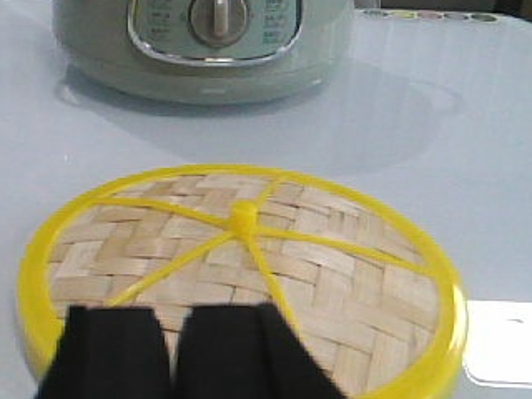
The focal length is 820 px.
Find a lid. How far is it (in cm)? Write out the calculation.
Position in the image: (172, 240)
Opposite edges: (28, 246), (464, 327)
Size in pixels = sqrt((464 - 28)^2 + (327 - 246)^2) = 443 px
Actual size ≈ 21.3 cm
Depth = focal length * actual size / size in pixels = 820 * 21.3 / 443 = 39.4 cm
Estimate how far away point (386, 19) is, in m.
0.860
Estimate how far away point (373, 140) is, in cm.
59.7
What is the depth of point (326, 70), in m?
0.632
